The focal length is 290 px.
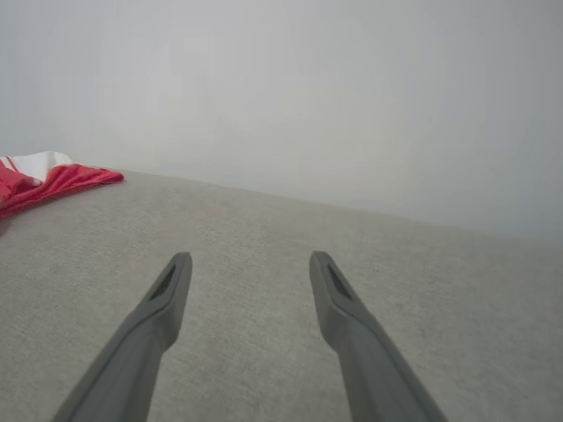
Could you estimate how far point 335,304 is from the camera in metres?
0.083

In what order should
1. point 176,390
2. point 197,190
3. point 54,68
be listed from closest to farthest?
point 176,390 → point 197,190 → point 54,68

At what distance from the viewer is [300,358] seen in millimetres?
170

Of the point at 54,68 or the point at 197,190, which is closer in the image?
the point at 197,190

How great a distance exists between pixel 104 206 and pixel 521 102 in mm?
501

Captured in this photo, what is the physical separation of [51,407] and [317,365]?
14.7 centimetres

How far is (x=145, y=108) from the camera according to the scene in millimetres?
525

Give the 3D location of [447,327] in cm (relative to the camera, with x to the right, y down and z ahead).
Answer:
(10.4, 7.4, 19.6)

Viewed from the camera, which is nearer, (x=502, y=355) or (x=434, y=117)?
(x=502, y=355)

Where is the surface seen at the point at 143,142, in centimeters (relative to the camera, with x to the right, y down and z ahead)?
(-28.1, -14.0, 56.2)

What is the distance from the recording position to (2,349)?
6.30 inches

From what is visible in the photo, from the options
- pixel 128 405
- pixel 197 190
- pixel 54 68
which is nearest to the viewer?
pixel 128 405

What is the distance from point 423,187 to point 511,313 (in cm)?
25.6

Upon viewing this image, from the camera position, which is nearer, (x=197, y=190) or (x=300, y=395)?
(x=300, y=395)

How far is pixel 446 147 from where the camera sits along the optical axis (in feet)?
1.340

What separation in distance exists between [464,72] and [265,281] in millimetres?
346

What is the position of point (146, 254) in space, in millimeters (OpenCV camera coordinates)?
(-118, 38, 241)

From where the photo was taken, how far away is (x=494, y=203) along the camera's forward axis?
422 millimetres

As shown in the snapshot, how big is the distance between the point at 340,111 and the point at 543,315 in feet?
1.040

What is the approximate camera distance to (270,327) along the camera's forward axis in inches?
7.31

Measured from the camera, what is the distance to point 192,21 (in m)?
0.428

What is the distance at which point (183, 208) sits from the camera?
31.2cm

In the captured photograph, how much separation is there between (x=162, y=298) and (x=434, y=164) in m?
0.428
